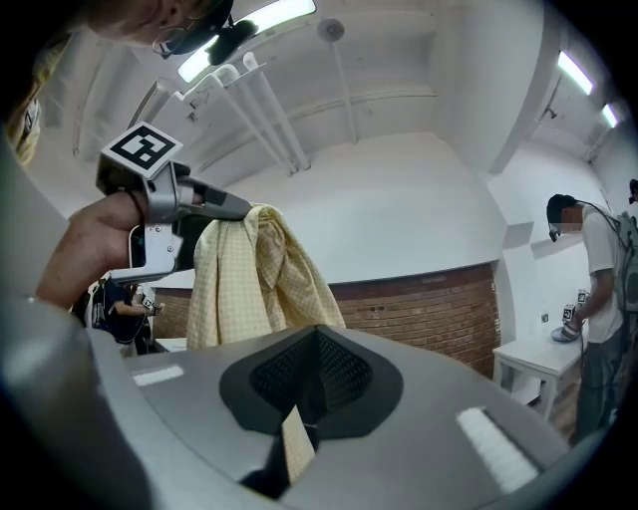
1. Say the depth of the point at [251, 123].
107.5 centimeters
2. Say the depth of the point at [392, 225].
118.0 centimeters
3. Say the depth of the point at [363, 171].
143.4 centimeters
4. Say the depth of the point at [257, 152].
169.5 centimeters
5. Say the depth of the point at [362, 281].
114.0 centimeters
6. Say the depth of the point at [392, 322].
108.1 centimeters
